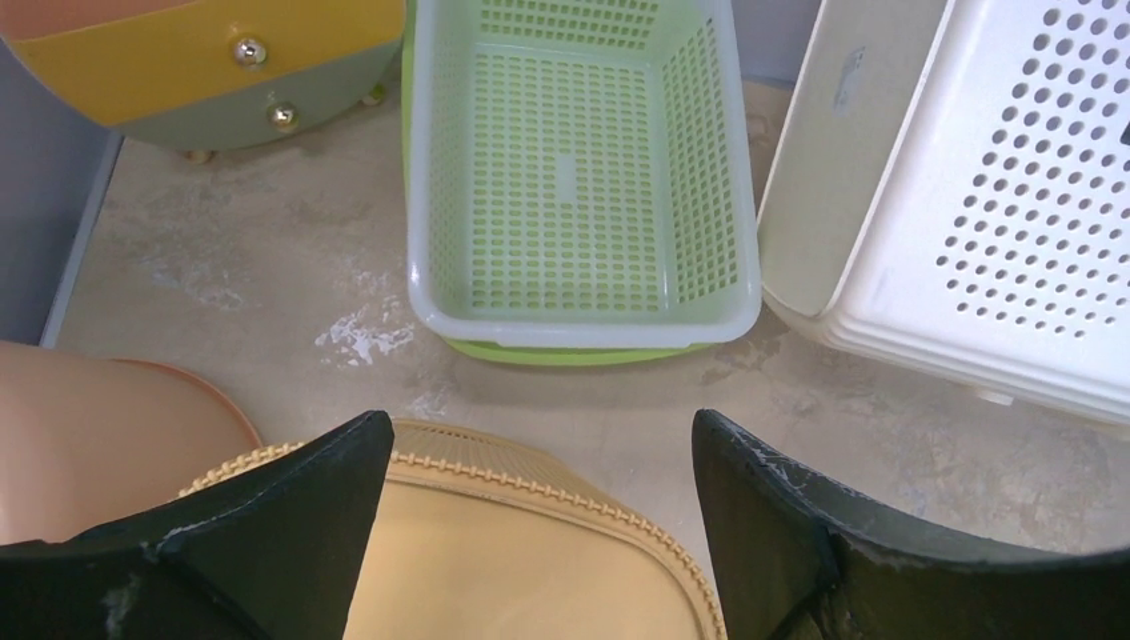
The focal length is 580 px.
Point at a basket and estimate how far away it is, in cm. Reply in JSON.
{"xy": [582, 236], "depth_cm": 54.2}
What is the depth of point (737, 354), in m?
0.549
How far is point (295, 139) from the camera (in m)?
0.507
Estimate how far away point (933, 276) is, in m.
0.290
